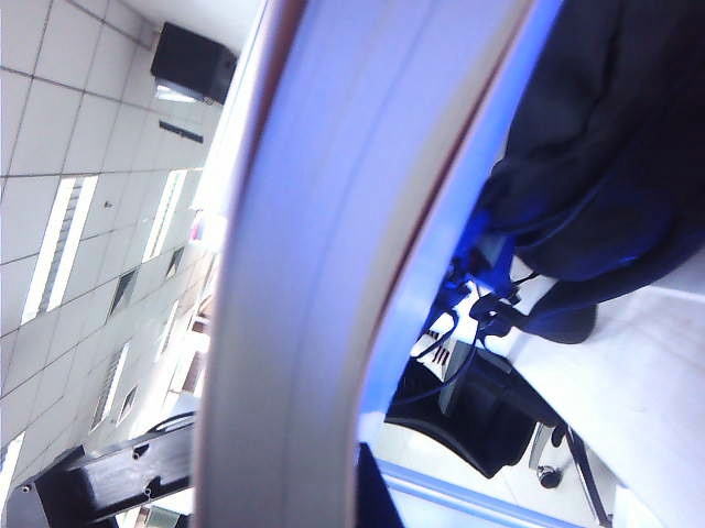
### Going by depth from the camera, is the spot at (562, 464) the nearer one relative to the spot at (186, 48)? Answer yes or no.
Yes.

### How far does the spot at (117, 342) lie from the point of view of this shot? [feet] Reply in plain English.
Along the camera's viewing axis, the spot at (117, 342) is 17.0 ft out.

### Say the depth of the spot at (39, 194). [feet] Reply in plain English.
The distance between the camera and the spot at (39, 194) comes out to 10.1 ft.

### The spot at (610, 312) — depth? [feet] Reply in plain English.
Seen from the camera, the spot at (610, 312) lies at a depth of 1.5 ft.

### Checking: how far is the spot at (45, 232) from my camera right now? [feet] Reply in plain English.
The spot at (45, 232) is at a depth of 10.8 ft.

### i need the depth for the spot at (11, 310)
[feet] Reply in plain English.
The spot at (11, 310) is at a depth of 10.8 ft.

